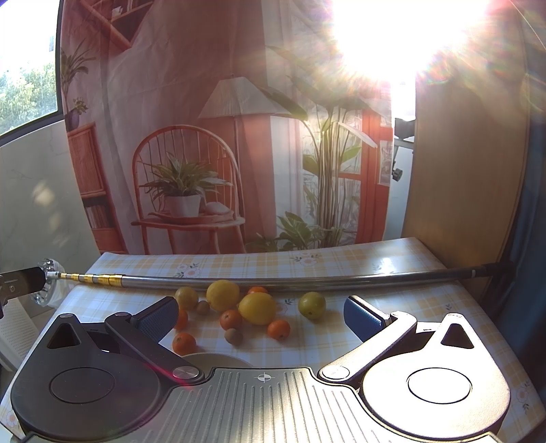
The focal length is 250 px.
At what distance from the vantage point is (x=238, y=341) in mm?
382

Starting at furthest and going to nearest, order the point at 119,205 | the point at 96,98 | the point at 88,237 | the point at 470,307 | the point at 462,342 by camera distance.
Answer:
the point at 88,237
the point at 119,205
the point at 96,98
the point at 470,307
the point at 462,342

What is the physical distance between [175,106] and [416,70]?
0.715m

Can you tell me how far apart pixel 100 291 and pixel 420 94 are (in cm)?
92.0

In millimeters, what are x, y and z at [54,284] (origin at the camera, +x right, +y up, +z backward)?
(-601, -133, -552)

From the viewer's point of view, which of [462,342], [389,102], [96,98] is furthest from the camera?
[96,98]

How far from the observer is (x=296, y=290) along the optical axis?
1.563ft

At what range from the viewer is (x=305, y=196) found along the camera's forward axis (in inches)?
32.22

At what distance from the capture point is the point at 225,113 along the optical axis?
0.711m

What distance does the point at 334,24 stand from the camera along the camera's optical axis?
0.530 meters

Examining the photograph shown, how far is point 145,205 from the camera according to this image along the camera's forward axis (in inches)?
35.64

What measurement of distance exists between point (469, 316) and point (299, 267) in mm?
388

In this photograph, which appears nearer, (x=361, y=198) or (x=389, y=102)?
(x=389, y=102)

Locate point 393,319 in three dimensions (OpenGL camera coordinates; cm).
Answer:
(5.2, -3.2, -8.8)

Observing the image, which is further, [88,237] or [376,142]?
[88,237]

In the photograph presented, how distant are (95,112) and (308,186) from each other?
839 millimetres

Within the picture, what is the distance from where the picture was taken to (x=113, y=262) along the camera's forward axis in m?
0.631

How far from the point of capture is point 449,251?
0.541 m

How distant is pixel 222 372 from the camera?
0.194ft

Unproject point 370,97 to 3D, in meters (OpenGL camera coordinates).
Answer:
(0.325, 0.420, -0.630)

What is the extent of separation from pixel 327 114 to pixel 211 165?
40.4 cm

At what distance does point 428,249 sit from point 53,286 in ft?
3.545
